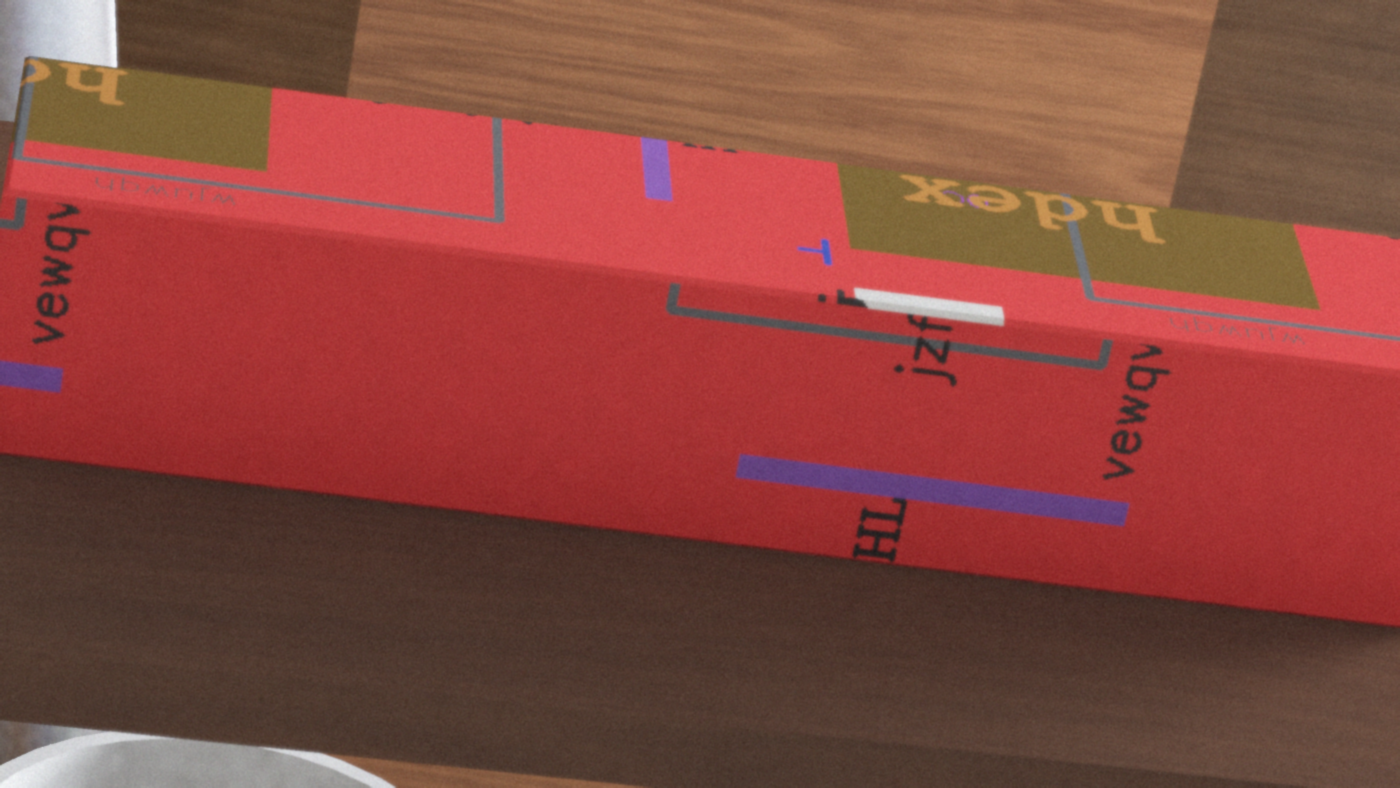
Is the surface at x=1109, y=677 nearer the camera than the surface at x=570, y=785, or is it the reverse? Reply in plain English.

Comparing the surface at x=1109, y=677 and the surface at x=570, y=785, the smaller distance from the camera belongs to the surface at x=1109, y=677.

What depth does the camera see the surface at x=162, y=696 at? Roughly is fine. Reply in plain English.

The distance between the camera and the surface at x=162, y=696 comes out to 67 centimetres.

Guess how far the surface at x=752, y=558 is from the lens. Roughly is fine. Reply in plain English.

The z-distance from the camera to the surface at x=752, y=558 is 72 centimetres.

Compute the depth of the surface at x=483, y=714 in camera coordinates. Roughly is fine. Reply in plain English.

Judging by eye, the surface at x=483, y=714 is 68 centimetres from the camera.

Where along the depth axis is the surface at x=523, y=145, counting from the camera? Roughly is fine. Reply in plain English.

The surface at x=523, y=145 lies at roughly 73 centimetres from the camera.

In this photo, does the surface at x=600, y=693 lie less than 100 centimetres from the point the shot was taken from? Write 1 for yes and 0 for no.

1

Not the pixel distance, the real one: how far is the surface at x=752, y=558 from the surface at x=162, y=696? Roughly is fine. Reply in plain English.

distance from the surface at x=752, y=558 to the surface at x=162, y=696 is roughly 9 centimetres

